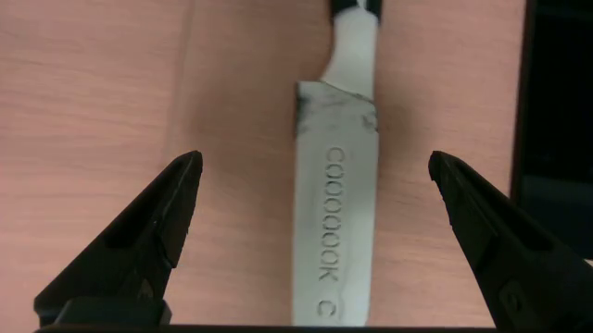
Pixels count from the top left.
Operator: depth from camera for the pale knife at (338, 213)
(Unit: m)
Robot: Maybe 0.174 m.
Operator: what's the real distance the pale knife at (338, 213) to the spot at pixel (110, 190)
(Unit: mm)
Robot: Around 137 mm, point to point.
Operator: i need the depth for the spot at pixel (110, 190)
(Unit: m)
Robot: It's roughly 0.182 m from the lens.
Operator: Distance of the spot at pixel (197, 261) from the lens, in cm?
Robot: Roughly 18.0 cm.
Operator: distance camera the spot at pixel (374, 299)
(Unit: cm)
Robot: 18.1 cm from the camera.
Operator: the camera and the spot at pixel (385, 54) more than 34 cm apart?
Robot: no
